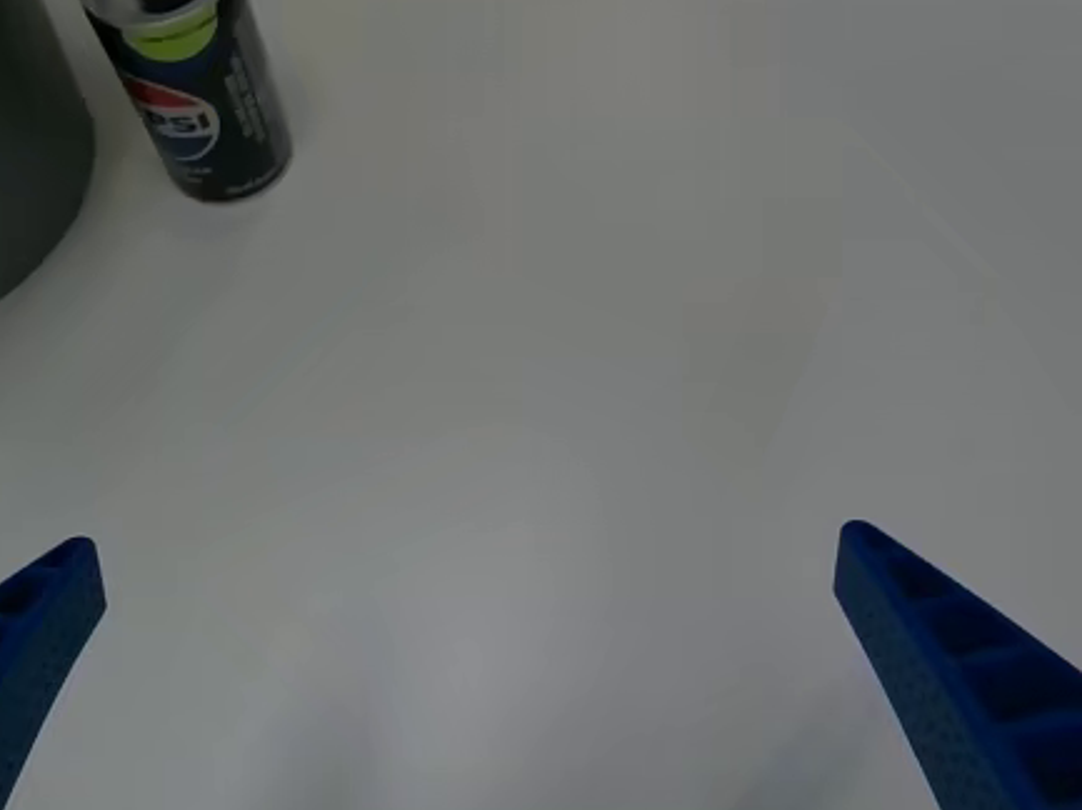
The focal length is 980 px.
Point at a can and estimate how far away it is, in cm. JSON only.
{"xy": [176, 13], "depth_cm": 30.9}
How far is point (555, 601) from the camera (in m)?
0.33
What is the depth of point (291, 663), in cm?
31.9
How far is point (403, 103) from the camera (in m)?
0.42
